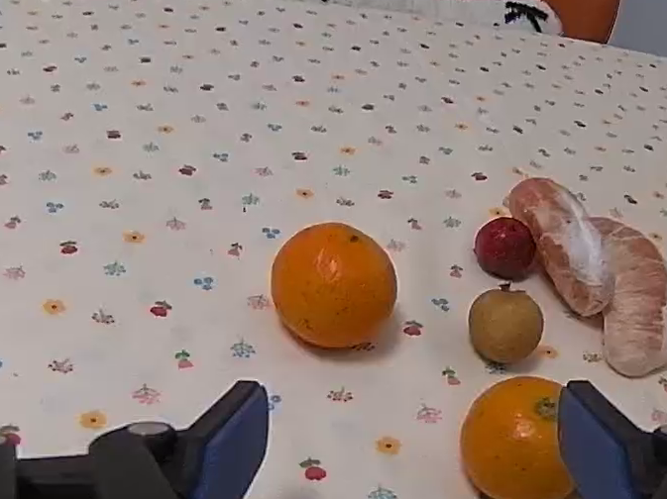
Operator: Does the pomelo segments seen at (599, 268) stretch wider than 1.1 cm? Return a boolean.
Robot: true
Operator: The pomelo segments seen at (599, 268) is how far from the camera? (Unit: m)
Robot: It's roughly 0.276 m from the lens.
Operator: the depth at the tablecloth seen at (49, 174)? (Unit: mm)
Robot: Its depth is about 284 mm.
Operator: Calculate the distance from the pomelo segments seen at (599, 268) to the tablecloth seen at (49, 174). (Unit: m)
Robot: Best guess: 0.228 m.
